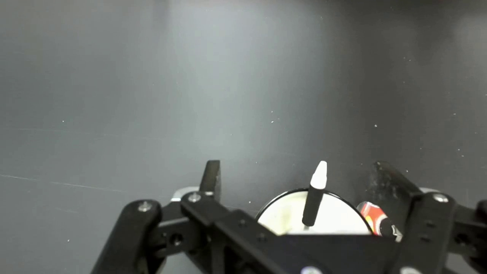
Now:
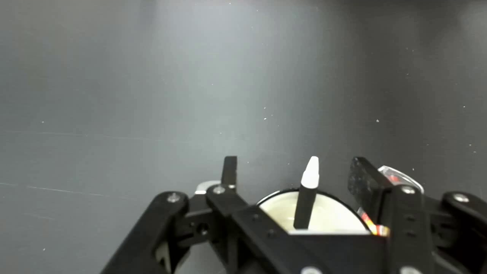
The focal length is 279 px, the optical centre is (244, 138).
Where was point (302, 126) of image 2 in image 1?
[306, 129]
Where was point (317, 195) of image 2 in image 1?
[324, 195]
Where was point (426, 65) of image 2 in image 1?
[421, 74]
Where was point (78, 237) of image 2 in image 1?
[96, 230]
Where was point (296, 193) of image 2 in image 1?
[304, 193]
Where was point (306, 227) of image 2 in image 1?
[312, 225]
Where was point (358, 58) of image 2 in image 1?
[358, 65]
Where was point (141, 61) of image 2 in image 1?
[153, 63]
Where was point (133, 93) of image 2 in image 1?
[146, 95]
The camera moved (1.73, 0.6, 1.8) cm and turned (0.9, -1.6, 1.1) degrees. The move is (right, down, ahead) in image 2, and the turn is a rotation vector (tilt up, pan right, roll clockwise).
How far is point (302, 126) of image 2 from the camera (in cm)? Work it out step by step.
Match in image 1: (306, 129)
Lens distortion: small
With the camera's turn undone = (306, 129) rotated by (-0.9, 1.6, -1.1) degrees = (314, 132)
Disparity in x = 314 - 302 = 12 px
Pixels from centre = 314 - 244 = 70 px
Depth = (focal length × move right - pixels from centre × move ahead) / disparity = (279 × 1.73 - 70 × 1.8) / 12 = (482.67 - 126) / 12 = 356.67 / 12 = 29.7 cm
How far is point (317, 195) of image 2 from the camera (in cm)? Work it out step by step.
Match in image 1: (324, 195)
Lens distortion: small
With the camera's turn undone = (324, 195) rotated by (-0.9, 1.6, -1.1) degrees = (334, 198)
Disparity in x = 334 - 317 = 17 px
Pixels from centre = 334 - 244 = 90 px
Depth = (focal length × move right - pixels from centre × move ahead) / disparity = (279 × 1.73 - 90 × 1.8) / 17 = (482.67 - 162) / 17 = 320.67 / 17 = 18.9 cm
